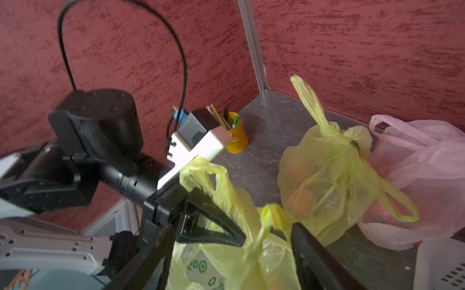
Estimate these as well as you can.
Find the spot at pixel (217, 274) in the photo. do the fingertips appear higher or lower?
higher

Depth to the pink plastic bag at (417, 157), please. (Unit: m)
0.277 m

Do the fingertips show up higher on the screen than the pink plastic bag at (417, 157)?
no

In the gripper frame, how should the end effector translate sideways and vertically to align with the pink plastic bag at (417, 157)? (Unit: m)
right: 0.318 m, down: 0.059 m

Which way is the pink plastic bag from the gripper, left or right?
right

